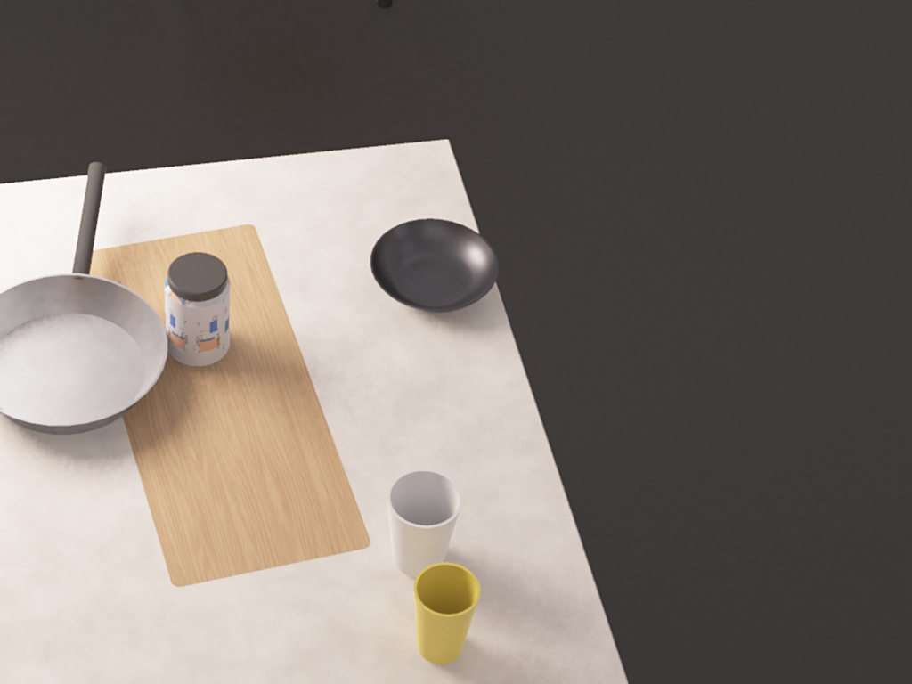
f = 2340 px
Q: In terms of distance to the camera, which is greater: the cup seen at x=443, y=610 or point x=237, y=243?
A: Point x=237, y=243
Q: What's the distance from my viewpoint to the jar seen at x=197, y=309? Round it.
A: About 2.7 metres
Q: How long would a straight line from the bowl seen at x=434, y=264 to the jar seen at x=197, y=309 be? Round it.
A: About 0.4 metres
